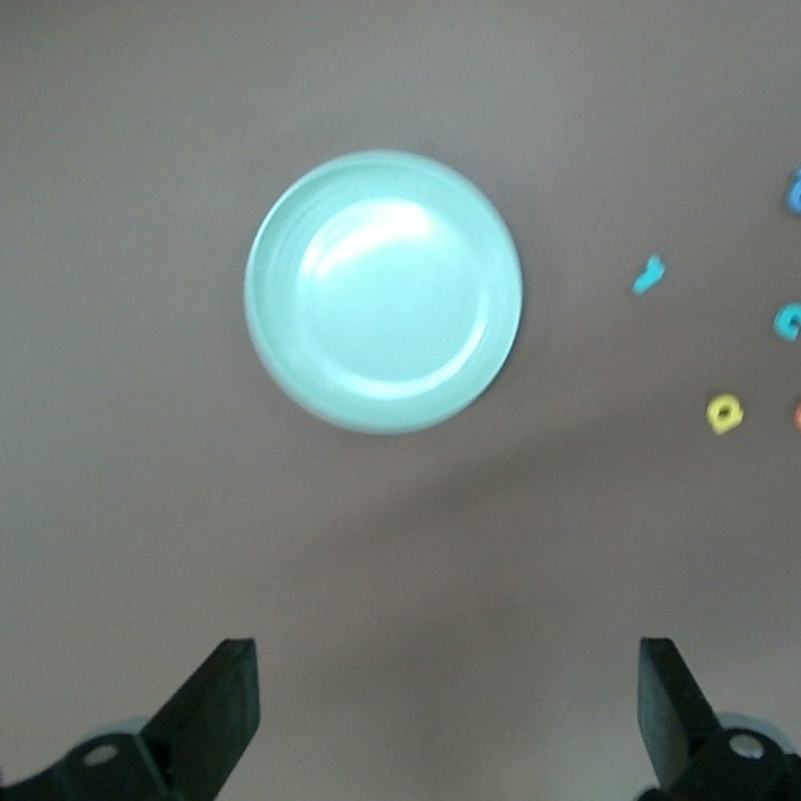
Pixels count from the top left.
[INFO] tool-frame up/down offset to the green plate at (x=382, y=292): up: 12 centimetres
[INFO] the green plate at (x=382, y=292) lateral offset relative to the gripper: left: 7 centimetres
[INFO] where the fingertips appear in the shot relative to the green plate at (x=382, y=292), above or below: below
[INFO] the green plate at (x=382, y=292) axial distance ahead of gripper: 33 centimetres
